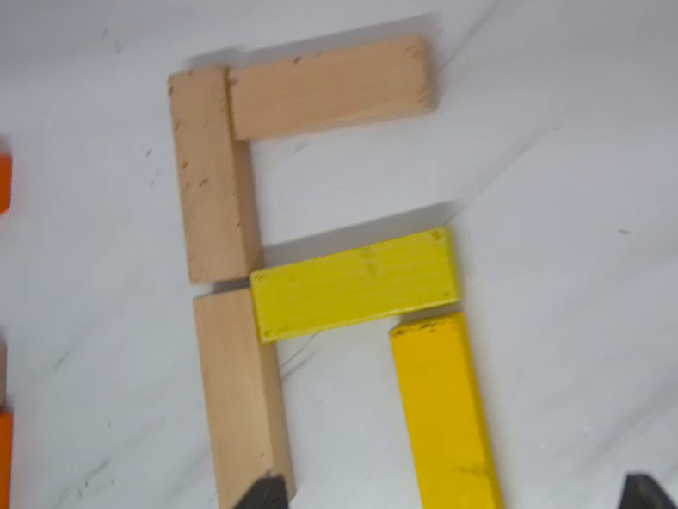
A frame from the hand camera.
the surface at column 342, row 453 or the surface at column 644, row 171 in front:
The surface at column 644, row 171
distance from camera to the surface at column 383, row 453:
26 cm
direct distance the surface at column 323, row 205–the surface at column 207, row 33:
10 cm
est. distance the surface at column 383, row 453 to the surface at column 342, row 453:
2 cm
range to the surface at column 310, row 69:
25 cm
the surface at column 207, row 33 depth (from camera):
29 cm
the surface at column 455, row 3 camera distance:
24 cm
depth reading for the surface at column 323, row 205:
27 cm
